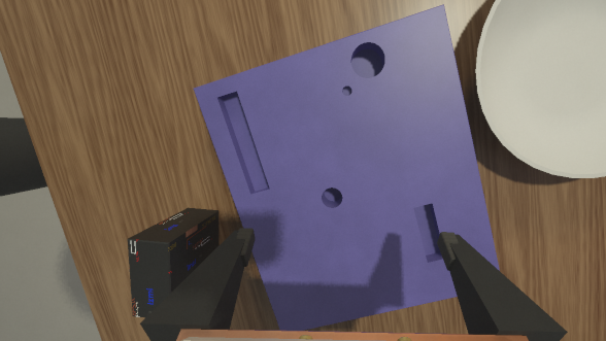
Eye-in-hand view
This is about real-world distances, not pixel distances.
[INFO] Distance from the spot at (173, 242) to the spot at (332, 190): 12.1 centimeters
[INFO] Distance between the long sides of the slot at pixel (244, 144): 1.6 centimeters
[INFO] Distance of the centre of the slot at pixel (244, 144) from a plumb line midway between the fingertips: 9.0 centimeters
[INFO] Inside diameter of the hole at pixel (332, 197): 1.6 centimeters
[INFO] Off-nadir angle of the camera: 12 deg
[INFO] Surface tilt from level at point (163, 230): 90 deg
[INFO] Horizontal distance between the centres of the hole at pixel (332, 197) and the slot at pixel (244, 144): 7.7 centimeters
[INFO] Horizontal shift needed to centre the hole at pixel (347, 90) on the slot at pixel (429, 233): 12.2 centimeters
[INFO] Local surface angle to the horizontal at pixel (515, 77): 2 deg
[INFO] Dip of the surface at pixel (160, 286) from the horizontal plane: 0 deg
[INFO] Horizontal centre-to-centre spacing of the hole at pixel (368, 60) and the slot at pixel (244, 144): 10.7 centimeters
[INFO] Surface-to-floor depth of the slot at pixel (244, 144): 1.0 centimeters
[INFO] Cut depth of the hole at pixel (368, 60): 1.9 centimeters
